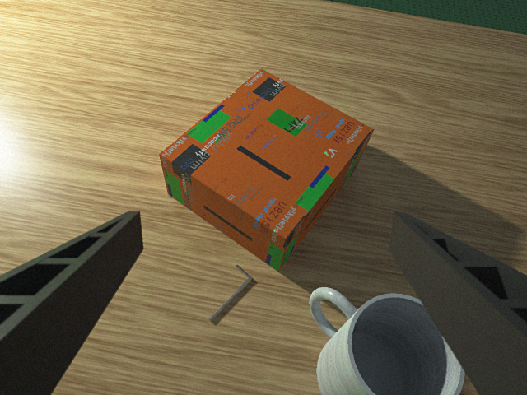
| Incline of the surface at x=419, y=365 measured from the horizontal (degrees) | 90 |
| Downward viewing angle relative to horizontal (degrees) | 56 |
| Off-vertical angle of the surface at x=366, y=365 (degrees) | 90 |
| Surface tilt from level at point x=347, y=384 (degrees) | 90 |
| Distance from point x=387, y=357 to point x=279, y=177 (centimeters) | 20.2 |
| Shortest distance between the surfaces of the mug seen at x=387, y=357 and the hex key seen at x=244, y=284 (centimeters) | 7.3 |
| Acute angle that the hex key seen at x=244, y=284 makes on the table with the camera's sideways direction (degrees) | 48 |
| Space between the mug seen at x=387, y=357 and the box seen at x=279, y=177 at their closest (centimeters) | 4.9 |
